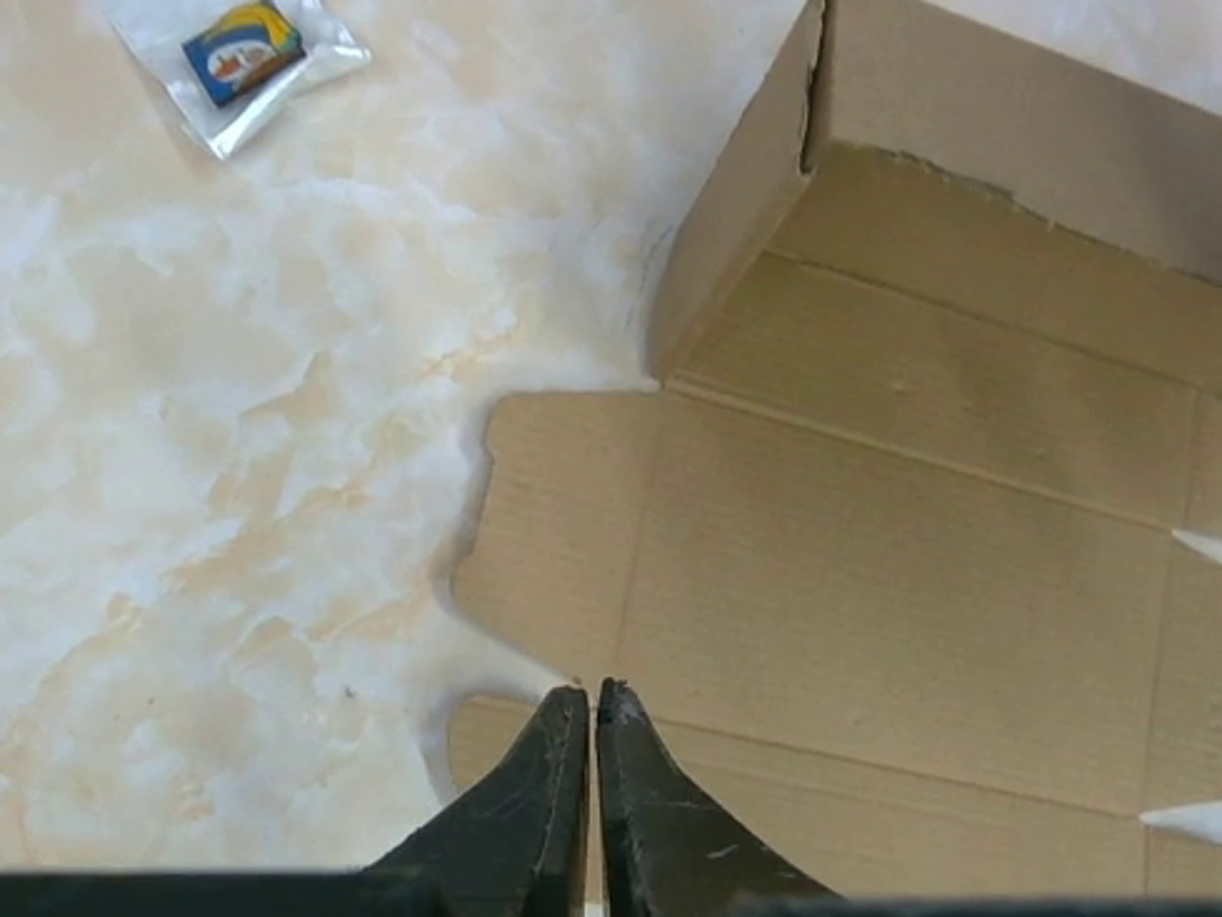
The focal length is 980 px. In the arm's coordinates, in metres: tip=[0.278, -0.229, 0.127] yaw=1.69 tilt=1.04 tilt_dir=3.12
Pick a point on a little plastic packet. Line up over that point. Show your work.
Little plastic packet: at (231, 48)
Spot straight below the gripper: (499, 723)
Offset right in the picture ≈ -0.073 m
Offset up in the picture ≈ 0.171 m
Picture right, in the arm's axes = (cos(yaw), sin(yaw)) = (cos(1.69), sin(1.69)) = (-0.119, 0.993)
Picture up, in the arm's axes = (-sin(yaw), cos(yaw)) = (-0.993, -0.119)
Move = offset right × picture right + offset up × picture up = -0.073 × (-0.119, 0.993) + 0.171 × (-0.993, -0.119) = (-0.161, -0.093) m
Goal = tip + move = (0.278, -0.229) + (-0.161, -0.093) = (0.117, -0.322) m
Length of the move = √((-0.161)² + (-0.093)²) = 0.186 m
Lined up to begin with (within 0.02 m)? 0.186 ≥ 0.02, so no
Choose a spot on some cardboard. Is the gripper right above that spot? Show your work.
Cardboard: at (880, 565)
Spot straight below the gripper: (499, 723)
Offset right in the picture ≈ 0.110 m
Offset up in the picture ≈ 0.045 m
Picture right, in the arm's axes = (cos(yaw), sin(yaw)) = (cos(1.69), sin(1.69)) = (-0.119, 0.993)
Picture up, in the arm's axes = (-sin(yaw), cos(yaw)) = (-0.993, -0.119)
Move = offset right × picture right + offset up × picture up = 0.110 × (-0.119, 0.993) + 0.045 × (-0.993, -0.119) = (-0.058, 0.104) m
Goal = tip + move = (0.278, -0.229) + (-0.058, 0.104) = (0.220, -0.125) m
Length of the move = √((-0.058)² + 0.104²) = 0.119 m
Lined up (within 0.02 m)? 0.119 ≥ 0.02, so no
